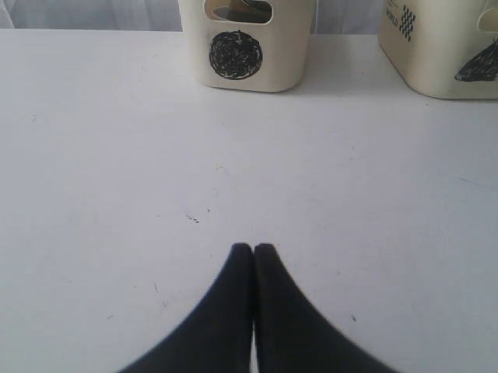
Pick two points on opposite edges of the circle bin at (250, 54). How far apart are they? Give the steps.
True size: about 14.7 cm
Edges: (188, 45), (306, 45)
Size in pixels = 306 - 188 = 118 px
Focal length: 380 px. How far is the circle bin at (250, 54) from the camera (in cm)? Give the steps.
Distance from the camera = focal length * true size / size in pixels = 380 * 14.7 / 118 = 47.3 cm
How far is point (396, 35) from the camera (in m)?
0.53
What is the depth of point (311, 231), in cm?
32.0
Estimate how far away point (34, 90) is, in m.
0.51
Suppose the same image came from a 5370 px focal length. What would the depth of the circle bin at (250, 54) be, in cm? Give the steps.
Distance from the camera = focal length * true size / size in pixels = 5370 * 14.7 / 118 = 669.0 cm
